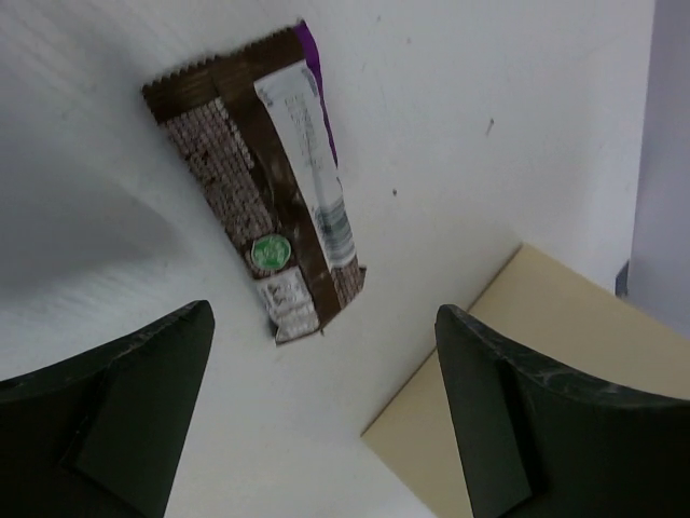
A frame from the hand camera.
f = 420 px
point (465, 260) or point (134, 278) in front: point (134, 278)
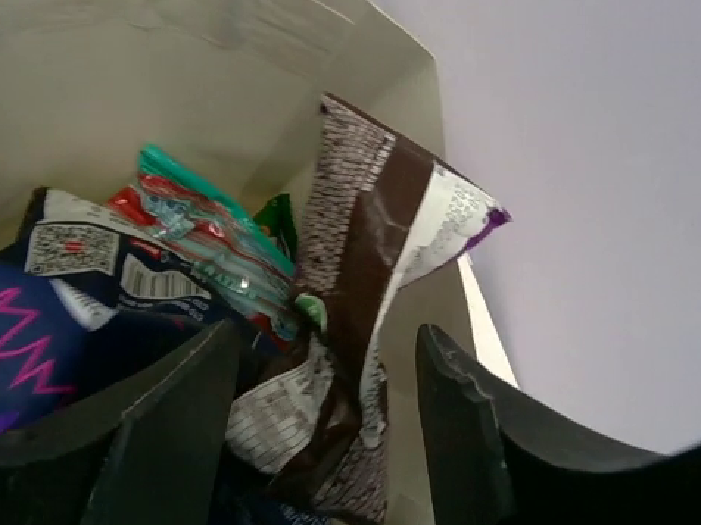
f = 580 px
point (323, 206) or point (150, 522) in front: point (150, 522)
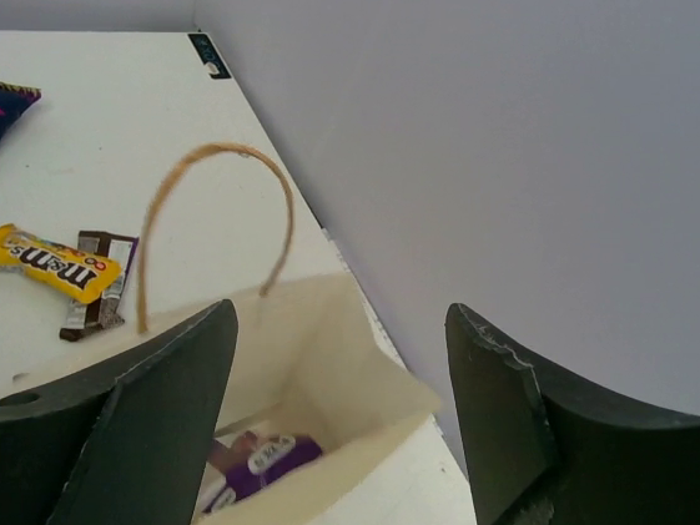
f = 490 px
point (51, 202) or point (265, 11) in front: point (51, 202)
